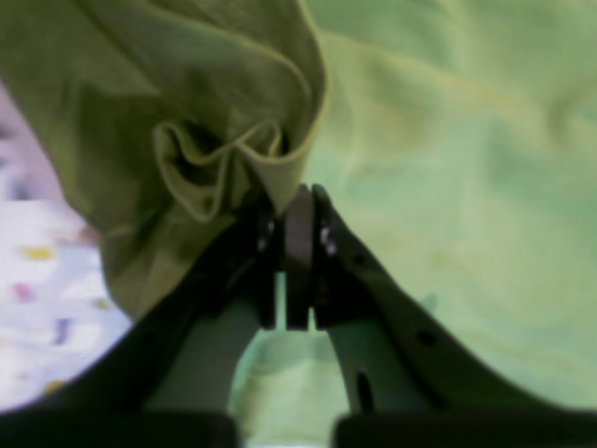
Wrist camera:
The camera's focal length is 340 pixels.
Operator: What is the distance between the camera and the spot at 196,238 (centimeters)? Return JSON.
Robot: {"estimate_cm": 11.2}
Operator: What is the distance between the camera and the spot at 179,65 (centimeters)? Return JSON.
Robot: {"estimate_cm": 10.4}
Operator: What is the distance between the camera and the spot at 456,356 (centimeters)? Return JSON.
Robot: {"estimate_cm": 6.0}
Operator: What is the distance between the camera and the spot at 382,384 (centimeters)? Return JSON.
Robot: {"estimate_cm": 7.1}
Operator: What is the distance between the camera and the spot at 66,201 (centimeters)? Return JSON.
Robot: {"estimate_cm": 11.0}
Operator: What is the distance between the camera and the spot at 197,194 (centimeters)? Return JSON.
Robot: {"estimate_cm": 10.9}
